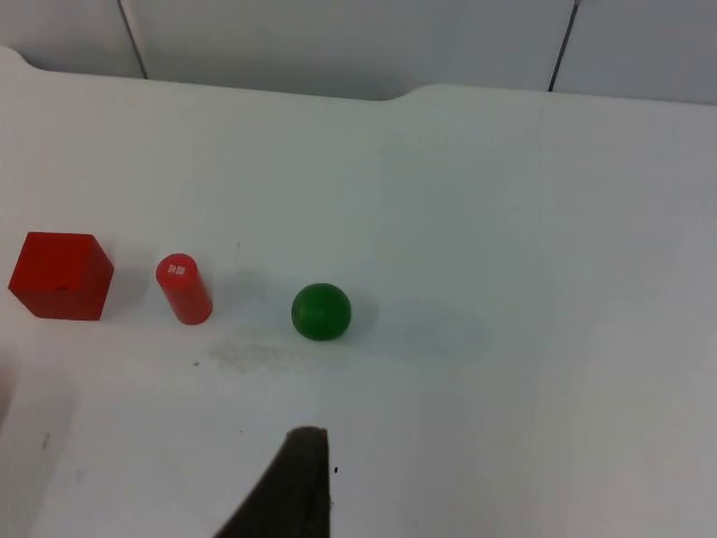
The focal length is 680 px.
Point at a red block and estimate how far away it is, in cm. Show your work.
Position in the image: (63, 271)
Edges: (59, 319), (64, 234)
Size in the image = √((64 - 59)² + (319 - 234)²) = 85 px
True size ≈ 6.6 cm
Distance from the camera = focal length × true size / size in the image = 680 × 6.6 / 85 = 52.8 cm
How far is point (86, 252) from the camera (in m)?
0.502
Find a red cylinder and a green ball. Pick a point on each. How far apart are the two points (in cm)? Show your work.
Red cylinder: at (177, 275), depth ≈ 48.0 cm
Green ball: at (322, 307), depth ≈ 49.2 cm
Gap in the image plane ≈ 10.3 cm
Depth gap = 49.2 - 48.0 = 1.2 cm
Straight-line distance = √(gap in the image plane² + depth gap²) = √(10.3² + 1.2²) = 10.4 cm
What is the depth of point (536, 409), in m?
0.491
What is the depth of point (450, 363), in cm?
51.0
